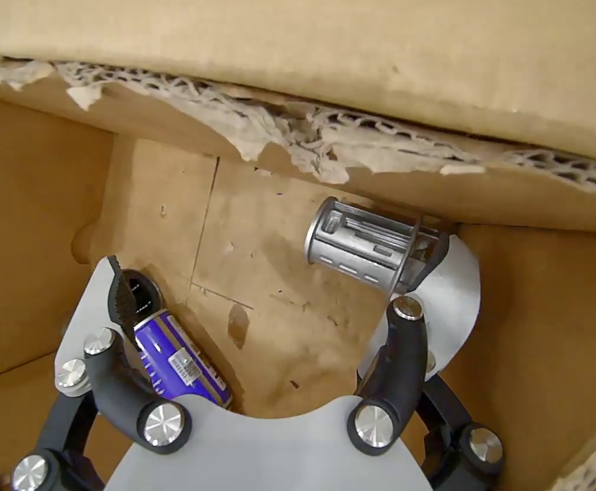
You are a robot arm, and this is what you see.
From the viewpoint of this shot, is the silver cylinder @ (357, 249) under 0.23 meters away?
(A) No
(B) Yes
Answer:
B
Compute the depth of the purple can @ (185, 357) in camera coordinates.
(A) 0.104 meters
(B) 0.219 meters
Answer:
B
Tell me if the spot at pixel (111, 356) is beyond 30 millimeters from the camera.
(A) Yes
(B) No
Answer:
A
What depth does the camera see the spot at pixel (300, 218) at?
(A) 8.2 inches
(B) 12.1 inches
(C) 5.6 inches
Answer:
A
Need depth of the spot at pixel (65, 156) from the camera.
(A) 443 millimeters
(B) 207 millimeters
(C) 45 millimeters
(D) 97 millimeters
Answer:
B
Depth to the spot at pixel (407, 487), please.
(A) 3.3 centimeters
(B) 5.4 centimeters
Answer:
B
